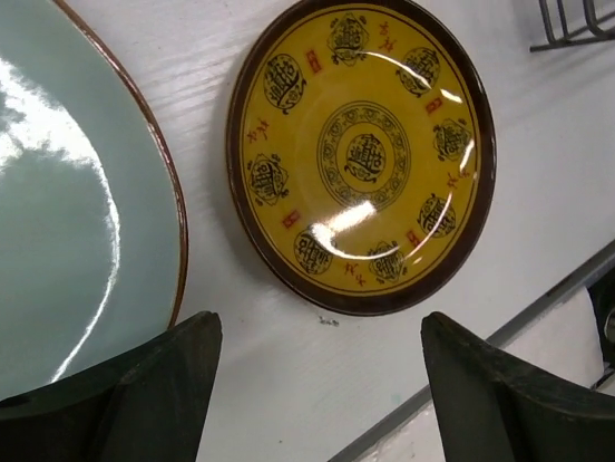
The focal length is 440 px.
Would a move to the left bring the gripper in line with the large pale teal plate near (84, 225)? yes
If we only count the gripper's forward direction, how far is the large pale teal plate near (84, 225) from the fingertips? 0.034 metres.
